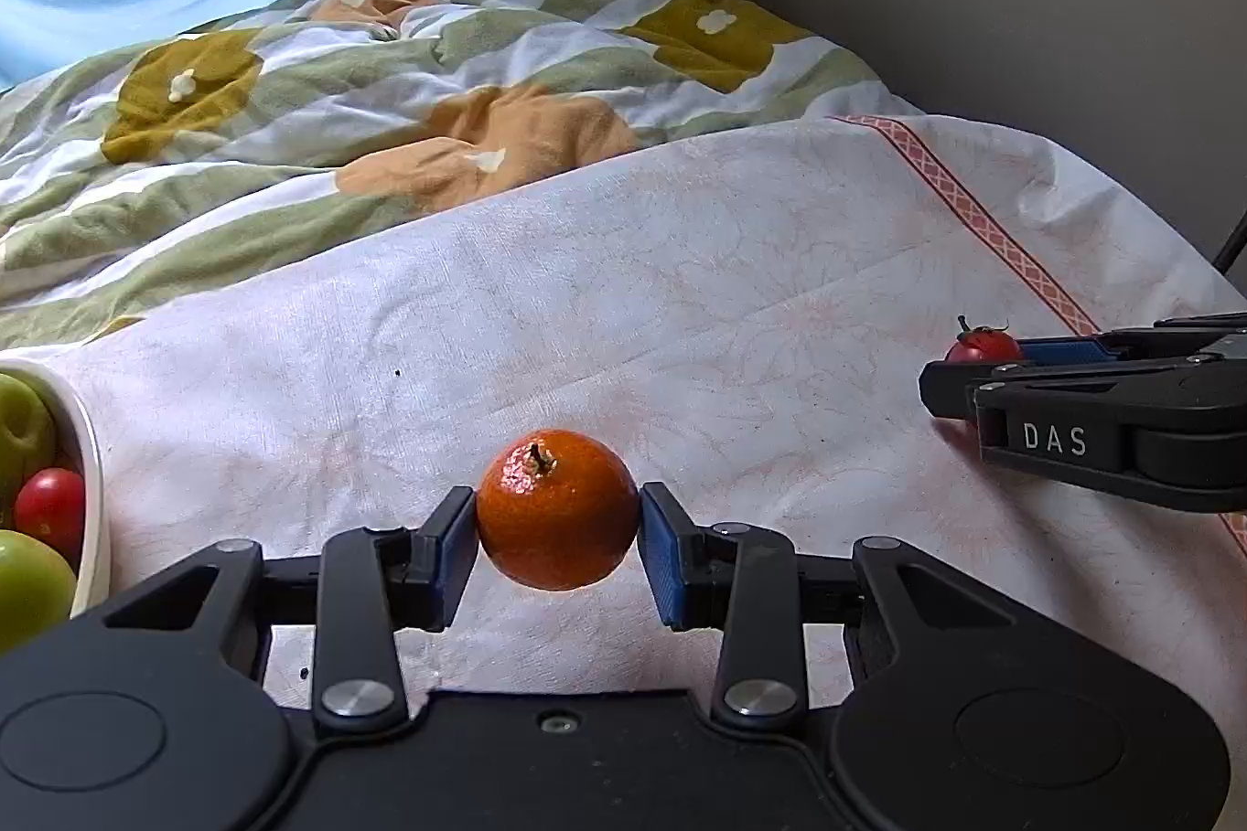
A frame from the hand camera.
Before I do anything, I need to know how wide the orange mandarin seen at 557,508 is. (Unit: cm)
3.4 cm
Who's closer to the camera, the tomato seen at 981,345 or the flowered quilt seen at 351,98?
The tomato
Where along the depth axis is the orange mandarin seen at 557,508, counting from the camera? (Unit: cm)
13.3 cm
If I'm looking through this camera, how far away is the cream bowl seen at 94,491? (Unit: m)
0.171 m
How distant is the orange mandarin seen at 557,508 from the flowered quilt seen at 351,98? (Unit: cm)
66.9 cm
